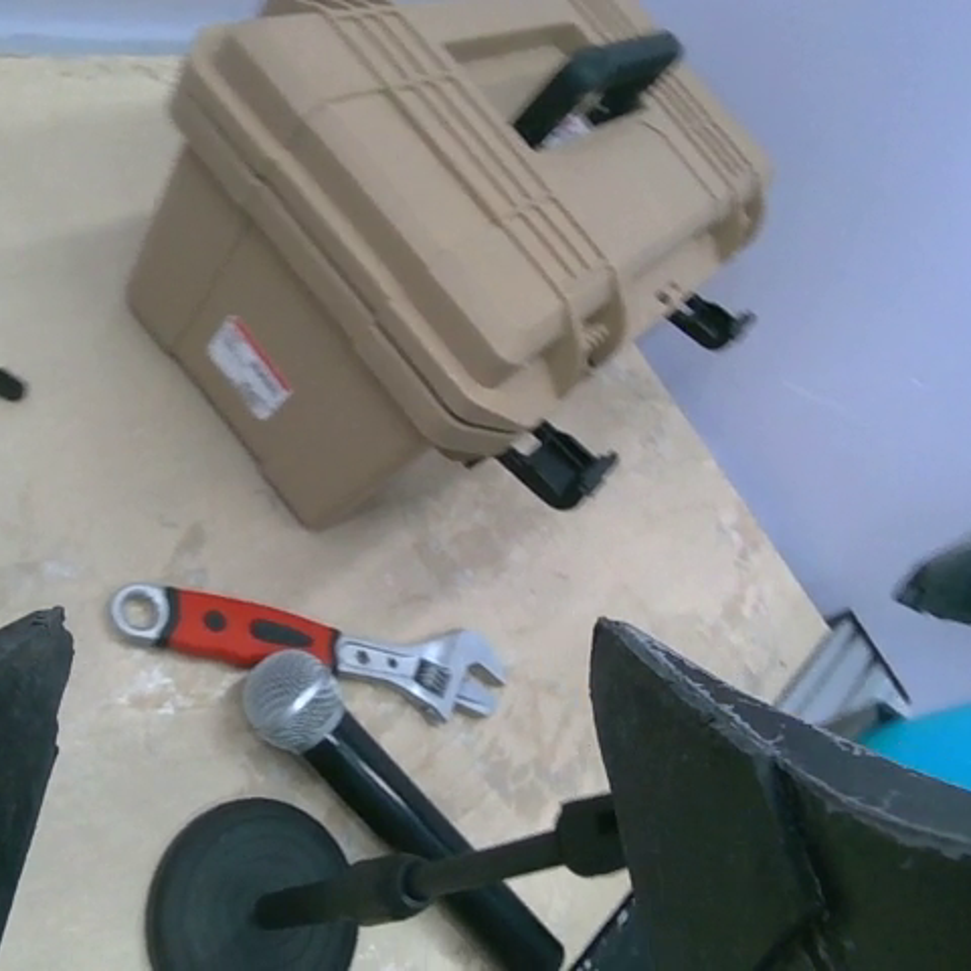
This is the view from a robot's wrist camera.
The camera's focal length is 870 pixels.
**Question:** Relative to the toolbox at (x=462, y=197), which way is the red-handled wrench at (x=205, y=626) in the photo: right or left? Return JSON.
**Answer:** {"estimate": "left"}

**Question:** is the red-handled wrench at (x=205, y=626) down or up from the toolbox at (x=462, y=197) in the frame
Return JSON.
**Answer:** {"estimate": "down"}

